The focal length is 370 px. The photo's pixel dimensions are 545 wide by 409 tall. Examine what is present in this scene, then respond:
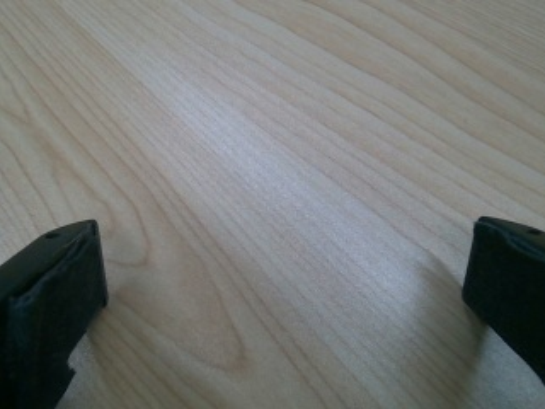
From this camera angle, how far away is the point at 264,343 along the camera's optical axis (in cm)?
9.0

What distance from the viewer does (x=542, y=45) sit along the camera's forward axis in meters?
0.145

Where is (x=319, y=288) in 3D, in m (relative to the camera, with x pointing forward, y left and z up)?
(0.097, -0.012, -0.022)

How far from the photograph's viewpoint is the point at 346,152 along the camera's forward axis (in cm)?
11.7

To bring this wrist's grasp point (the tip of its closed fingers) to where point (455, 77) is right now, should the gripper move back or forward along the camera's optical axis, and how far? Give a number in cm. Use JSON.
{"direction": "forward", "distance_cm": 2.2}

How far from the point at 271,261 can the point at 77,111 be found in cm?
8.2

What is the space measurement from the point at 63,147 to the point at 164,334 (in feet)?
0.222

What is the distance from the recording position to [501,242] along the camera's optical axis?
0.076 m

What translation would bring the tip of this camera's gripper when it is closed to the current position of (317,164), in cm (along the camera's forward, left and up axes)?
(0.2, -1.2, 1.9)

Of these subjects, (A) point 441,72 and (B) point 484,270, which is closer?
(B) point 484,270

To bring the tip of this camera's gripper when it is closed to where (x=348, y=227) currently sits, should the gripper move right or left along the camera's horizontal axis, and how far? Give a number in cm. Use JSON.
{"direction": "right", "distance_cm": 1.9}

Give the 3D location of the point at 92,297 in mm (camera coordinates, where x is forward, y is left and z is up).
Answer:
(75, 37, -19)

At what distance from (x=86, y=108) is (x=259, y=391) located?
0.102m

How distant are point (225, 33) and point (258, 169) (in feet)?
0.205

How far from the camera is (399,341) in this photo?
9.3cm

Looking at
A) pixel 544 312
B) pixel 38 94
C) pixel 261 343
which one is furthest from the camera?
pixel 38 94

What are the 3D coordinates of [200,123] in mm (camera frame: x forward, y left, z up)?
(120, 24, 26)

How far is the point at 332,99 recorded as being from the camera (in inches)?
5.00

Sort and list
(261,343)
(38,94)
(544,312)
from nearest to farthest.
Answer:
(544,312), (261,343), (38,94)

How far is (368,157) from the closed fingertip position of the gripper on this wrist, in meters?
0.035

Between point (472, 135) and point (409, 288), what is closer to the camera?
point (409, 288)

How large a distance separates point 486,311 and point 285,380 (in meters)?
0.047

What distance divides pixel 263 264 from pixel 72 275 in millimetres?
48

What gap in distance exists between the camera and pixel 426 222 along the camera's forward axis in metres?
0.108

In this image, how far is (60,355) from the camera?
0.063m

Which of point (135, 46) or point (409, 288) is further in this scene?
point (135, 46)

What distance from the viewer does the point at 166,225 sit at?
103mm
